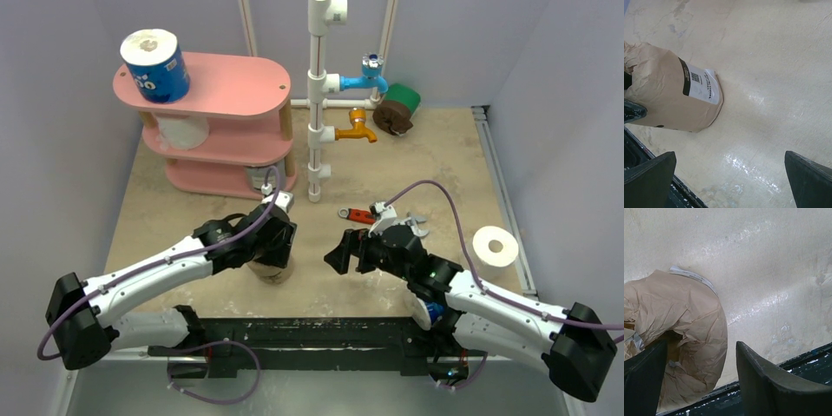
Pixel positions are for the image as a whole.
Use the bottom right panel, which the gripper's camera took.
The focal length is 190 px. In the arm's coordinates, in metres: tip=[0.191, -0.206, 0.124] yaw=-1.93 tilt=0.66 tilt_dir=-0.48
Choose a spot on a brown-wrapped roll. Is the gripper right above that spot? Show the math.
Brown-wrapped roll: at (672, 312)
Spot straight below the gripper: (701, 343)
Error right in the image: about -0.019 m
Error up in the image: about 0.029 m
Image right, in the arm's axes = (cos(yaw), sin(yaw)) = (cos(-1.93), sin(-1.93)) = (-0.352, -0.936)
Image up, in the arm's axes = (-sin(yaw), cos(yaw)) = (0.936, -0.352)
Move = error right * image right + error up * image up = -0.019 * (-0.352, -0.936) + 0.029 * (0.936, -0.352) = (0.034, 0.008) m
New position = tip + move = (0.191, -0.206) + (0.034, 0.008) = (0.225, -0.198) m
Distance to move = sqrt(0.034^2 + 0.008^2) = 0.035 m
Lined up (within 0.02 m)? 0.035 >= 0.02, so no
